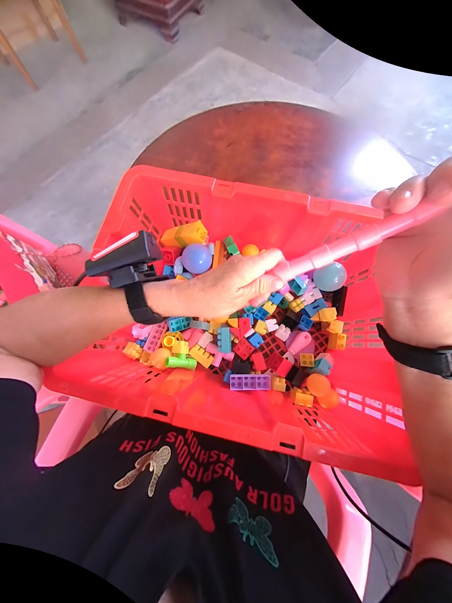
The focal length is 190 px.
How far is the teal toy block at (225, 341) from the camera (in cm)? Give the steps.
Edges: (224, 326), (224, 353)
Real size ≈ 5.1 cm
Apparent size = 353 - 326 = 27 px
Distance = focal length × real size / apparent size = 190 × 5.1 / 27 = 35.9 cm
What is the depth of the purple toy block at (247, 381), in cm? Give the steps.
Edges: (229, 382), (270, 382)
Real size ≈ 7.4 cm
Apparent size = 270 - 229 = 41 px
Distance = focal length × real size / apparent size = 190 × 7.4 / 41 = 34.3 cm
